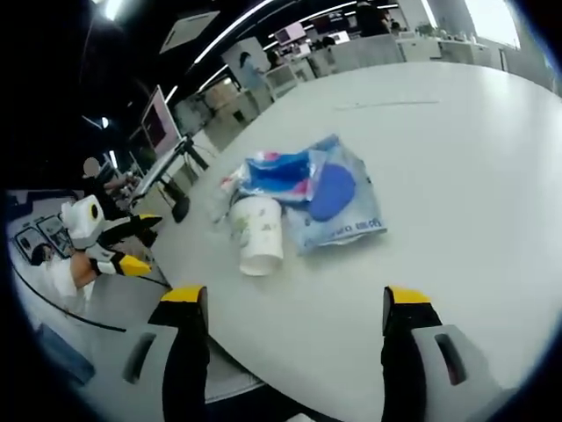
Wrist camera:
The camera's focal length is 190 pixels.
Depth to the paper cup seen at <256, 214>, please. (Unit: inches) Its depth is about 8.6in.
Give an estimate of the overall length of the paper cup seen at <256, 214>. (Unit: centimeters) That's around 10.0cm.
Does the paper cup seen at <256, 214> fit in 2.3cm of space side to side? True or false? false
